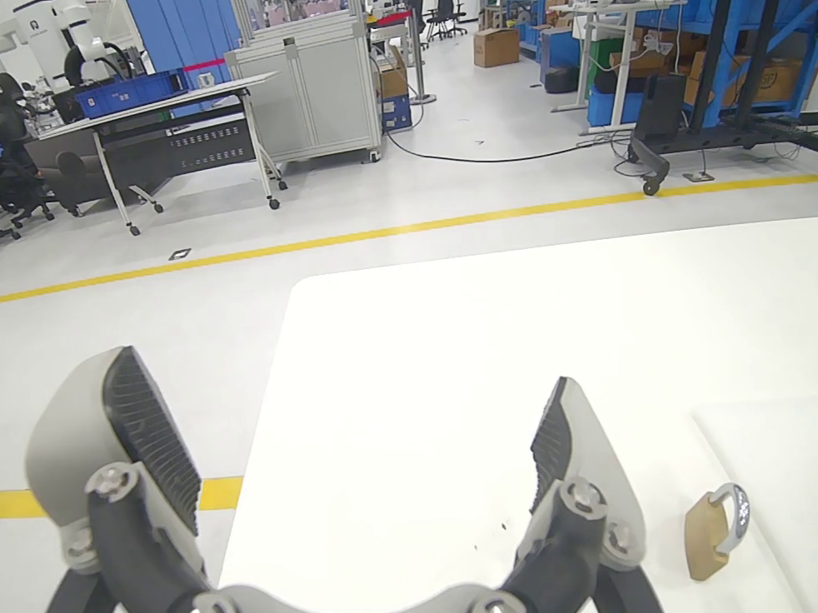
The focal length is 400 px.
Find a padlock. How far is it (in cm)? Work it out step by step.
Pixel: (715, 536)
Edges: (716, 490), (716, 572)
Apparent size = 572 - 490 = 82 px
Physical size ≈ 4.7 cm
Depth = focal length · physical size / apparent size = 400 · 4.7 / 82 = 22.9 cm
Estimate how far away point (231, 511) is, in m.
1.09
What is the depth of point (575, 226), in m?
1.87
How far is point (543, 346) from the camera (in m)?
0.39
